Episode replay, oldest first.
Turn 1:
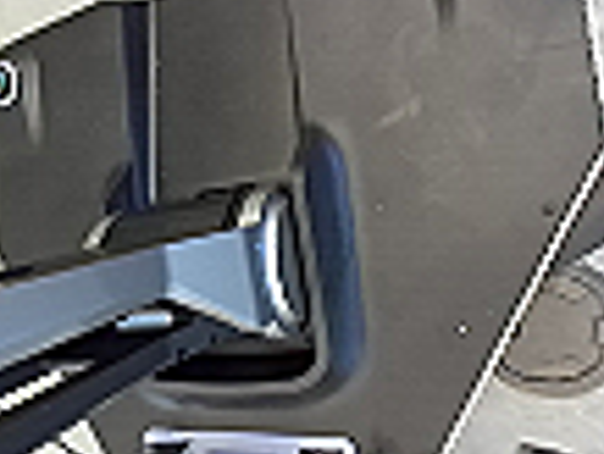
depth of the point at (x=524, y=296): 36.7 cm
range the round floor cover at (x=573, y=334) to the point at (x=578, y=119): 38.0 cm
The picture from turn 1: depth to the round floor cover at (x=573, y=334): 64.0 cm
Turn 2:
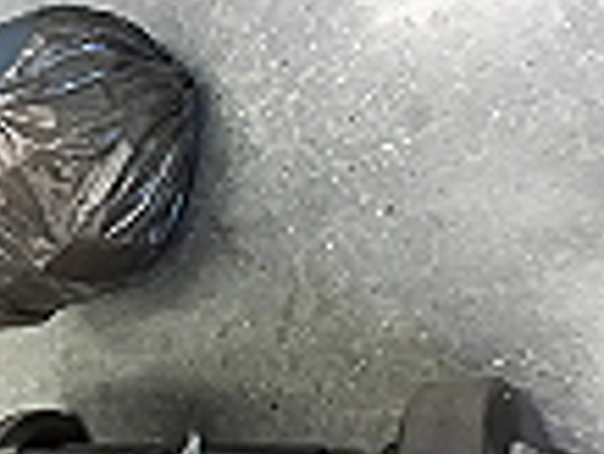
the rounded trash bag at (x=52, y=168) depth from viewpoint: 39.8 cm
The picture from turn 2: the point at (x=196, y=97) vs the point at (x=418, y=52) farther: the point at (x=196, y=97)
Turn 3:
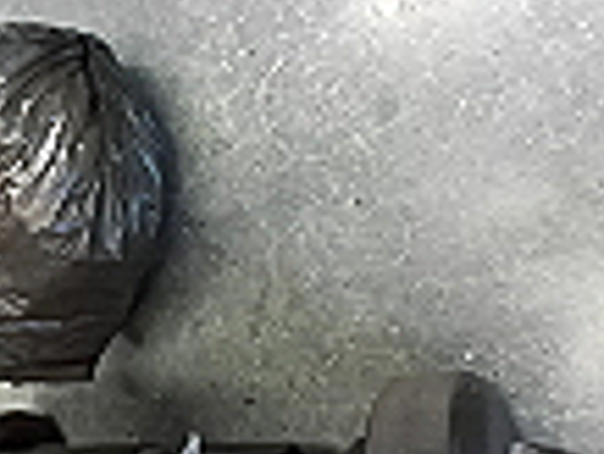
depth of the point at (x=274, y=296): 46.7 cm
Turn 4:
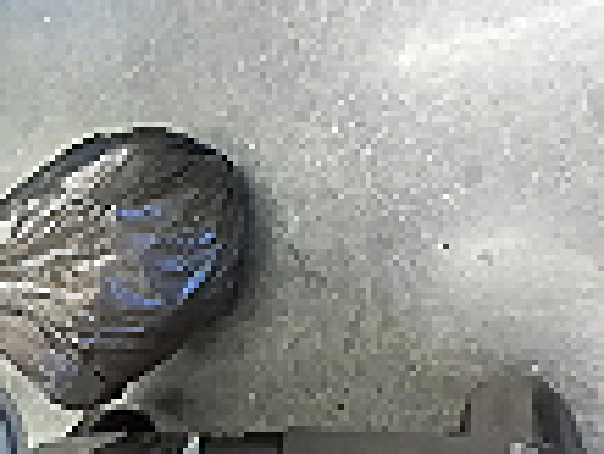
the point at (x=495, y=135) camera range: 50.7 cm
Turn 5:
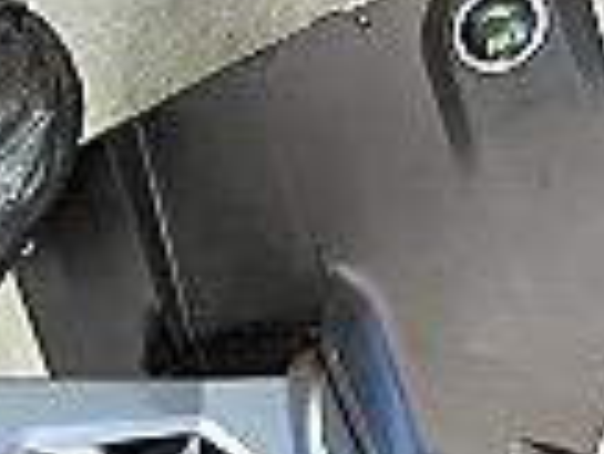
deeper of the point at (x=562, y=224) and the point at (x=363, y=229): the point at (x=363, y=229)
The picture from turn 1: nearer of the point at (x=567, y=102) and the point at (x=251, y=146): the point at (x=567, y=102)
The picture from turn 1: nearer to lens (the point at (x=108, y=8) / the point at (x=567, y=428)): the point at (x=108, y=8)
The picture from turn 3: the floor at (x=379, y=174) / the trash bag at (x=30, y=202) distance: 28.0 cm
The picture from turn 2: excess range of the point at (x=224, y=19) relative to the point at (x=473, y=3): 11.6 cm
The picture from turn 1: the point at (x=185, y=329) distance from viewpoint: 31.7 cm
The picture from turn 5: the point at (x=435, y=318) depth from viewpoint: 37.3 cm
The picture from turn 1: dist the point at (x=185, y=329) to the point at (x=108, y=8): 39.5 cm
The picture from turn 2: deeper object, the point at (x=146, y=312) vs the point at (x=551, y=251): the point at (x=146, y=312)
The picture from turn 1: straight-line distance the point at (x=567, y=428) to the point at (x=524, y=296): 40.5 cm
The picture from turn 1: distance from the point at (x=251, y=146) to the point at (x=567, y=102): 26.8 cm
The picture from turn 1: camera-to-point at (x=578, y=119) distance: 36.1 cm
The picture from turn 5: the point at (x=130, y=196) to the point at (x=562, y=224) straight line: 38.7 cm
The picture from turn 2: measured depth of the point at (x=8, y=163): 39.3 cm
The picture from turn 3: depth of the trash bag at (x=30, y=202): 39.4 cm
